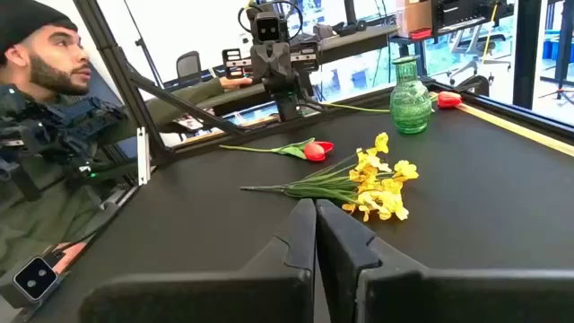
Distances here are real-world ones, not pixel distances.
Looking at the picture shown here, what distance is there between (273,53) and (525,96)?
0.70 meters

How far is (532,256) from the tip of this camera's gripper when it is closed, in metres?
0.26

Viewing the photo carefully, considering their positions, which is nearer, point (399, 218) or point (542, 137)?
point (399, 218)

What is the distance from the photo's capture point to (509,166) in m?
0.38

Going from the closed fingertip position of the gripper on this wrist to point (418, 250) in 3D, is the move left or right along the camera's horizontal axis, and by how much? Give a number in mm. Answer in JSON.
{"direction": "right", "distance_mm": 120}

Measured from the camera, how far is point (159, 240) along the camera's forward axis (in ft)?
1.46

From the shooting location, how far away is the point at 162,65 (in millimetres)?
2915

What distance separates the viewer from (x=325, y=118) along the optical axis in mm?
748

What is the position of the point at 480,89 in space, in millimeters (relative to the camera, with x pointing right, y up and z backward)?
(436, 169, -669)

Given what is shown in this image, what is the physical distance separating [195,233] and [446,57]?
334.7 cm

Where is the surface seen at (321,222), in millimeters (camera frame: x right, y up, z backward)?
(9, -18, -87)

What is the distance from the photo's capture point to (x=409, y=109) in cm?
51.8

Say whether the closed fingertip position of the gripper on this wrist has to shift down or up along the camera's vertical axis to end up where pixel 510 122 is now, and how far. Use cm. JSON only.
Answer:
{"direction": "up", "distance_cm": 8.4}

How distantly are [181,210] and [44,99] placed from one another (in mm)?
529

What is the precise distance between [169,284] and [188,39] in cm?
325.0

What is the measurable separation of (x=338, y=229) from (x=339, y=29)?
1.29m

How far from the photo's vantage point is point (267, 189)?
496 mm

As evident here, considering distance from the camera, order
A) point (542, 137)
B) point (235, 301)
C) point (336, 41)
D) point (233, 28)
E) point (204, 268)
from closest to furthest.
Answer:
1. point (235, 301)
2. point (204, 268)
3. point (542, 137)
4. point (336, 41)
5. point (233, 28)

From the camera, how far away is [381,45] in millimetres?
1098

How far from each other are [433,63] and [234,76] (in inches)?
119.14

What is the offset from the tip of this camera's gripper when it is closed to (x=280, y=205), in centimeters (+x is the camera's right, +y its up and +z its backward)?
(-2.9, -4.7, -33.4)

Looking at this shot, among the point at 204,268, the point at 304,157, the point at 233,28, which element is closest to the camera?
the point at 204,268

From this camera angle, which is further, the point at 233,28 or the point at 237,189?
the point at 233,28

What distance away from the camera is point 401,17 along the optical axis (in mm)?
2249

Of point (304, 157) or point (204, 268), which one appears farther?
point (304, 157)

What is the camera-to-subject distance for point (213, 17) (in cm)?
283.4

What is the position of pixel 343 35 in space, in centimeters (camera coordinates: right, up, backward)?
(20.1, 50.0, -114.4)
